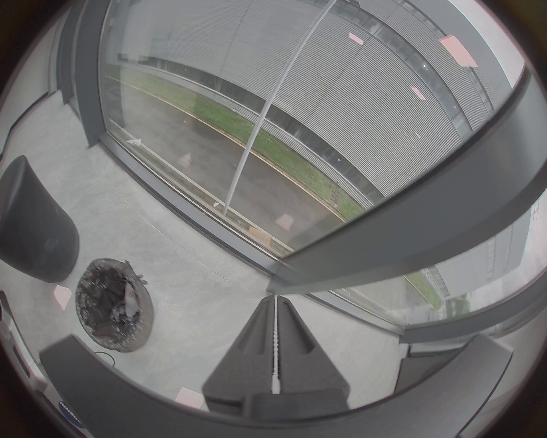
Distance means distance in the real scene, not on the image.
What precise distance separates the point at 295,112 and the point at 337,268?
351 millimetres

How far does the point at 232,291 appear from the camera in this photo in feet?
1.946

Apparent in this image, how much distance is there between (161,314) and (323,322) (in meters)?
0.788

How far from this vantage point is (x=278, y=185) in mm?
380

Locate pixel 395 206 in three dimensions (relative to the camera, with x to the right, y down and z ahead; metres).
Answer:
(0.261, -0.030, 0.258)

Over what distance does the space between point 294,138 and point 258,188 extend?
17.7 cm

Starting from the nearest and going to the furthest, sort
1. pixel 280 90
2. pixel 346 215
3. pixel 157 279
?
pixel 280 90, pixel 346 215, pixel 157 279

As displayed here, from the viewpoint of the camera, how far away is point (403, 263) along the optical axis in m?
0.198

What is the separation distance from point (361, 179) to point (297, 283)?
0.348 metres

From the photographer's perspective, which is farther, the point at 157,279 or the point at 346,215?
the point at 157,279

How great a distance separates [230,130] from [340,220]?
0.364 metres

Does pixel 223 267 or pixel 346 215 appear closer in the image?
pixel 346 215

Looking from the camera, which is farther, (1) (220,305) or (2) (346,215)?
(1) (220,305)

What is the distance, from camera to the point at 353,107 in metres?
0.193

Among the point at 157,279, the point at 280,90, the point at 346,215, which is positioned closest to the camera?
the point at 280,90

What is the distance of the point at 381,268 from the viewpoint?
0.748 feet

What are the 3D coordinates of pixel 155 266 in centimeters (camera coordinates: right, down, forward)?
(-48.0, 18.8, 49.0)

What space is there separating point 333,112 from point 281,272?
1.850ft

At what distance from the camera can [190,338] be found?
0.434 m

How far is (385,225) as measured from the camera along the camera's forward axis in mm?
264

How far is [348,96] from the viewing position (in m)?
0.184

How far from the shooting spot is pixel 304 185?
1.142ft

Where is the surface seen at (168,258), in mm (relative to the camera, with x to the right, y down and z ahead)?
(-437, 159, 531)
